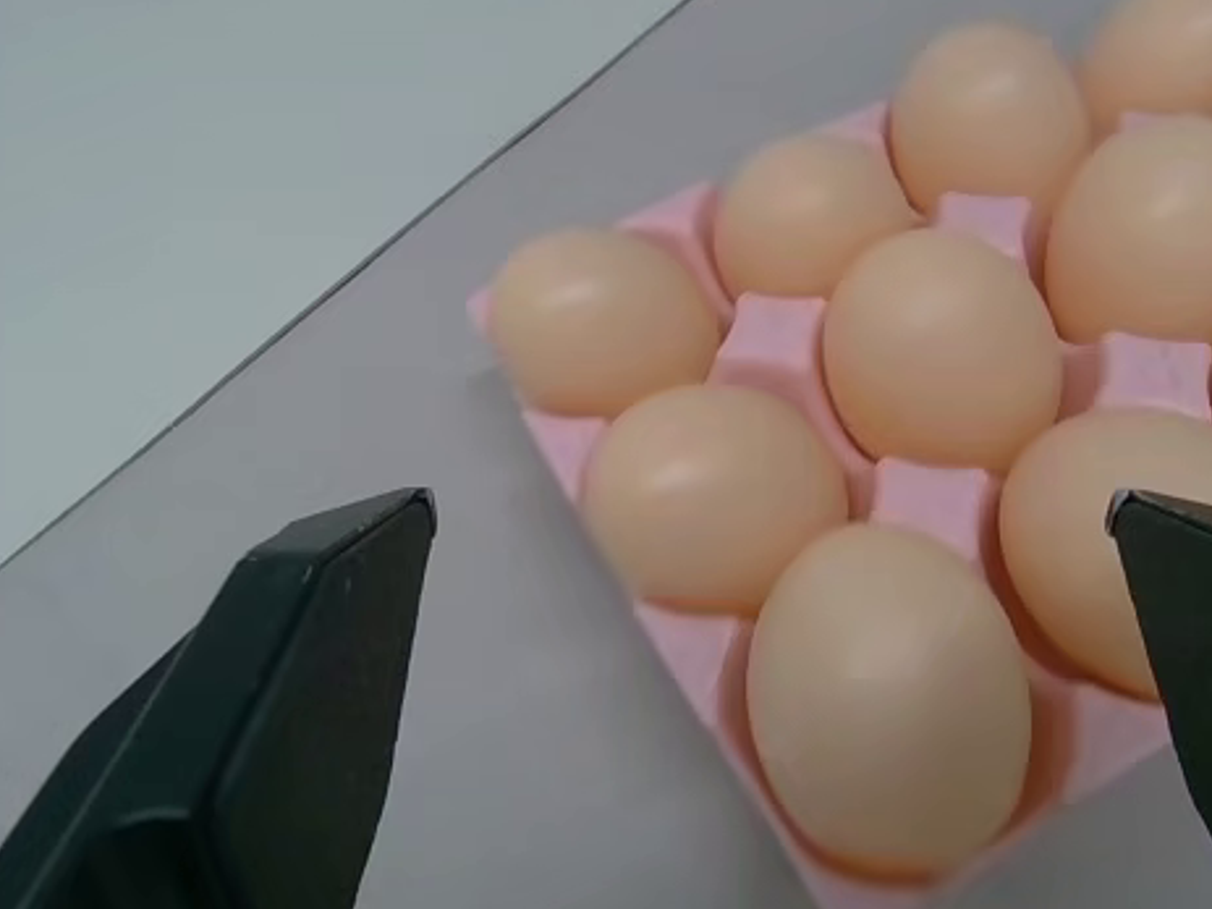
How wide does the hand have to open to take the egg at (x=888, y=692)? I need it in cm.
3.6 cm

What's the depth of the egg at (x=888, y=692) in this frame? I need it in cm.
12.6 cm

